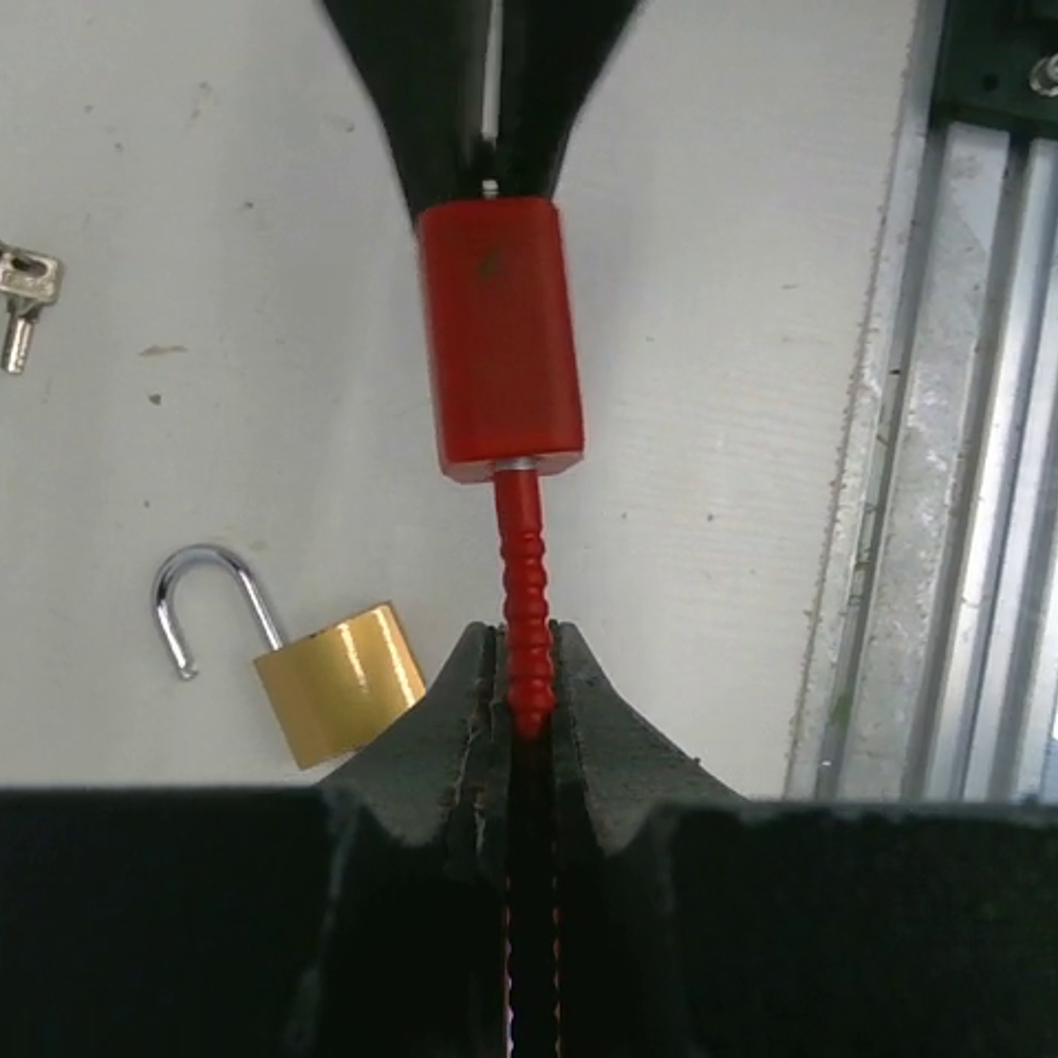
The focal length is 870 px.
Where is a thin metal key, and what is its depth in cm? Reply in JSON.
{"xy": [29, 276], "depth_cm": 28.6}
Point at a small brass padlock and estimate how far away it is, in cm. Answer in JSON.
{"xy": [338, 684], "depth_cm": 27.6}
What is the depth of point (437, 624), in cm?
29.2
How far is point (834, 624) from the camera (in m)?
0.298
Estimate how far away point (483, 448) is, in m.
0.103
